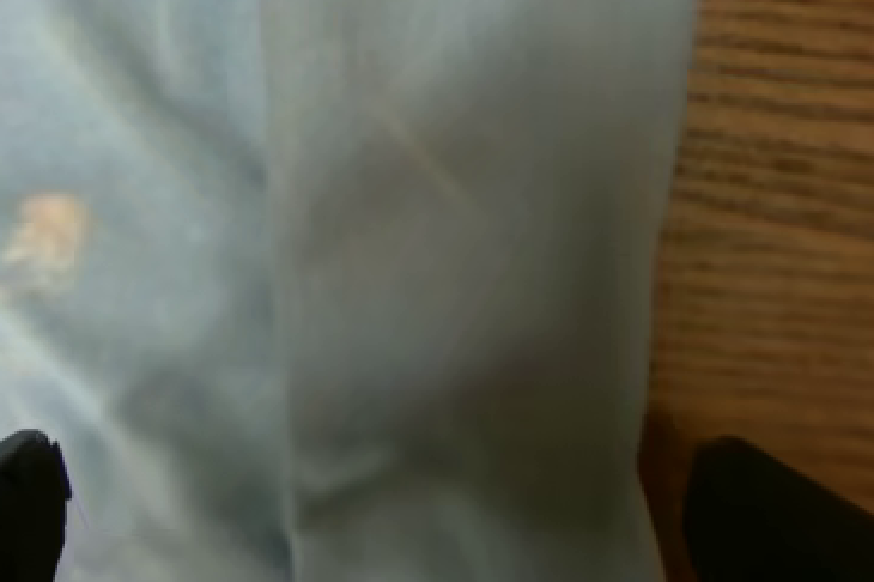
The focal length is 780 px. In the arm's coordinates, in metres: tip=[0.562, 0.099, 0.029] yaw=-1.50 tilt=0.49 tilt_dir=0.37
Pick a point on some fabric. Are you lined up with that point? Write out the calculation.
Fabric: at (149, 63)
Spot straight below the gripper: (401, 415)
Gap right in the image ≈ -0.045 m
Gap up in the image ≈ 0.058 m
Image right, in the arm's axes = (cos(yaw), sin(yaw)) = (cos(-1.50), sin(-1.50)) = (0.071, -0.997)
Image up, in the arm's axes = (-sin(yaw), cos(yaw)) = (0.997, 0.071)
Move = gap right × image right + gap up × image up = -0.045 × (0.071, -0.997) + 0.058 × (0.997, 0.071) = (0.055, 0.049) m
Goal = tip + move = (0.562, 0.099) + (0.055, 0.049) = (0.617, 0.148) m
Distance to move = √(0.055² + 0.049²) = 0.074 m
Lined up (within 0.02 m)? 0.074 ≥ 0.02, so no
